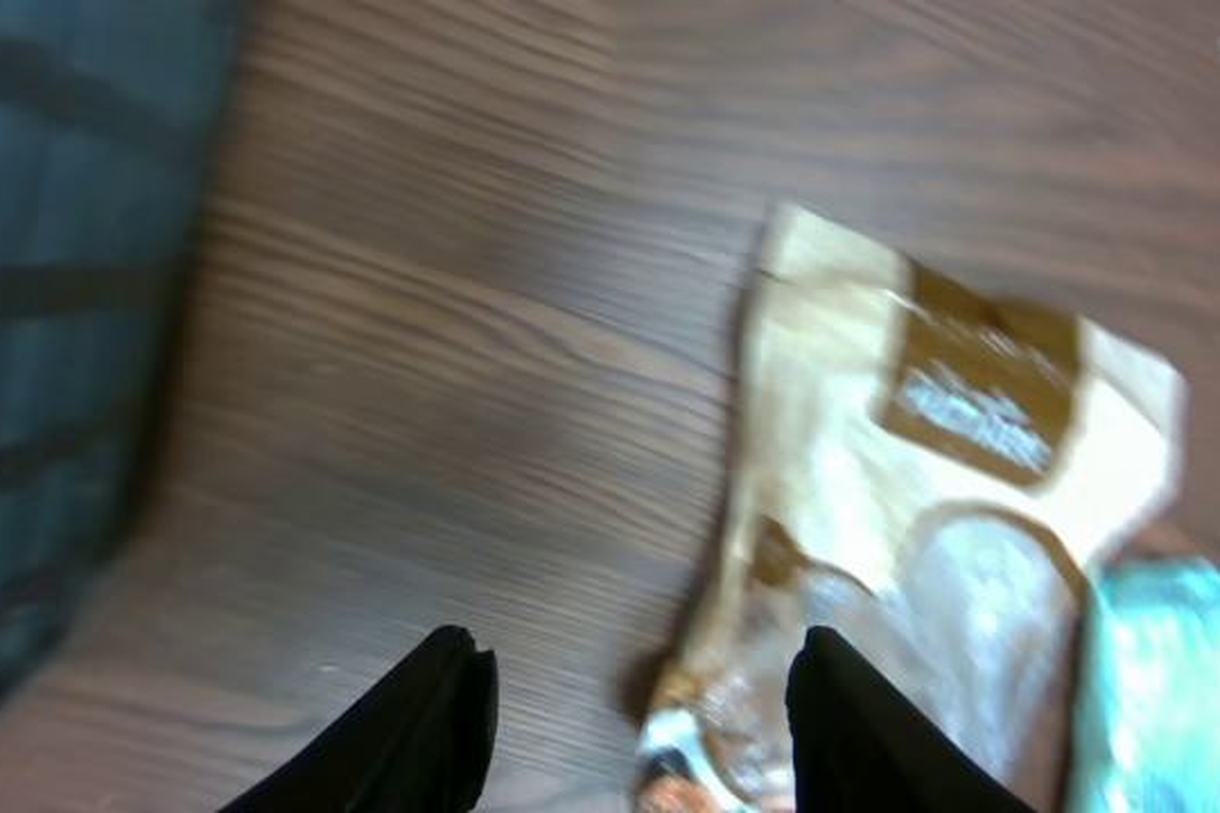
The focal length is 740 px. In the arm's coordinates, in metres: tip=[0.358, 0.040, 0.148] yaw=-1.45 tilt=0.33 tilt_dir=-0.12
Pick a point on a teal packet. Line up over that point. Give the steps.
Teal packet: pixel (1200, 640)
Where the gripper would land: (578, 445)
Offset right in the picture: about 0.218 m
Offset up in the picture: about -0.066 m
Picture right, in the arm's axes = (cos(yaw), sin(yaw)) = (cos(-1.45), sin(-1.45)) = (0.121, -0.993)
Picture up, in the arm's axes = (-sin(yaw), cos(yaw)) = (0.993, 0.121)
Move = offset right * picture right + offset up * picture up = 0.218 * (0.121, -0.993) + (-0.066) * (0.993, 0.121) = (-0.039, -0.224) m
New position = tip + move = (0.358, 0.040) + (-0.039, -0.224) = (0.319, -0.184) m
Distance to move = sqrt((-0.039)^2 + (-0.224)^2) = 0.227 m
Already lined up (within 0.02 m)? 0.227 >= 0.02, so no
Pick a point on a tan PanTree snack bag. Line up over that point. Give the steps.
Tan PanTree snack bag: pixel (956, 455)
Where the gripper would land: (578, 445)
Offset right in the picture: about 0.119 m
Offset up in the picture: about 0.002 m
Picture right, in the arm's axes = (cos(yaw), sin(yaw)) = (cos(-1.45), sin(-1.45)) = (0.121, -0.993)
Picture up, in the arm's axes = (-sin(yaw), cos(yaw)) = (0.993, 0.121)
Move = offset right * picture right + offset up * picture up = 0.119 * (0.121, -0.993) + 0.002 * (0.993, 0.121) = (0.016, -0.118) m
New position = tip + move = (0.358, 0.040) + (0.016, -0.118) = (0.374, -0.078) m
Distance to move = sqrt(0.016^2 + (-0.118)^2) = 0.119 m
Already lined up (within 0.02 m)? 0.119 >= 0.02, so no
